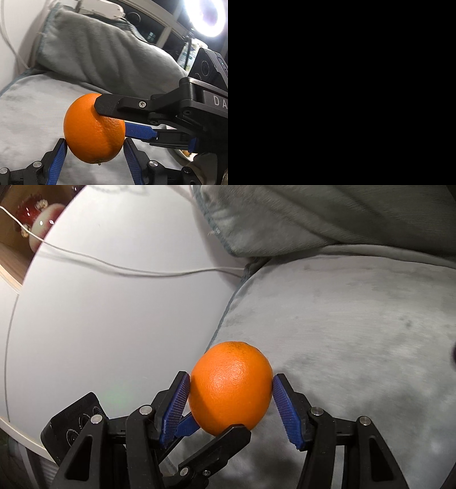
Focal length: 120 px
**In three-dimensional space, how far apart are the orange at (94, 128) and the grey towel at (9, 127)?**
Approx. 15.9 cm.

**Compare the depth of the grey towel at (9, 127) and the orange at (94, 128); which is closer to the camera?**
The orange.

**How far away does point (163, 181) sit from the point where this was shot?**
Approx. 5.4 cm.

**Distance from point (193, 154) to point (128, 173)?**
Approx. 28.4 cm.

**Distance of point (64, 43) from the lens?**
Approx. 28.2 cm.

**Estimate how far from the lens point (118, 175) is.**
Approx. 16.7 cm.

